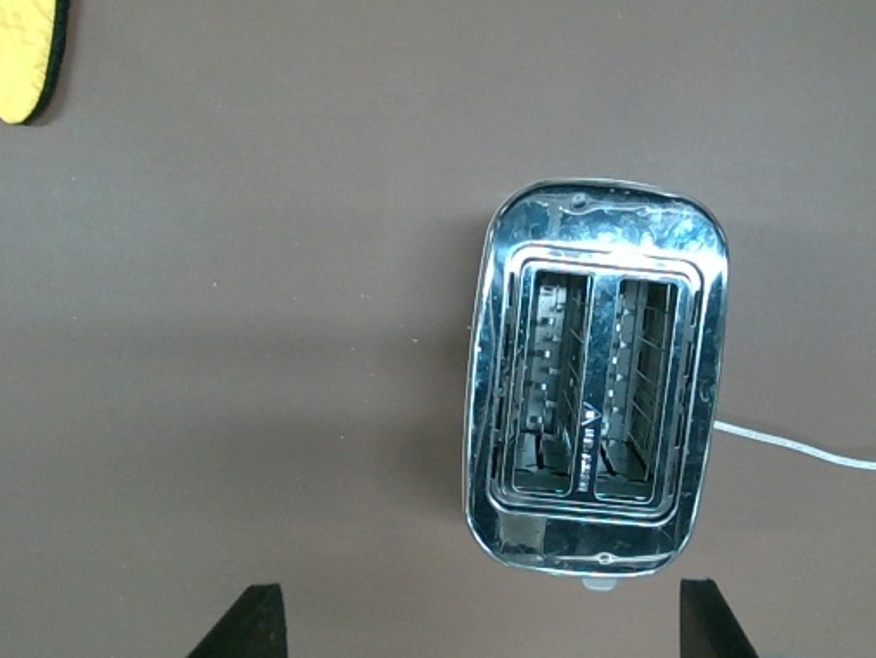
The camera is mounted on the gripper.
Which way must you shift to be aligned with the toaster located at (596, 400): left or right? Tell me briefly. Answer: The toaster located at (596, 400)? right.
The toaster located at (596, 400): still ahead of the fingertips after they advance 0.6 m in the direction they face? Yes or no? Answer: No
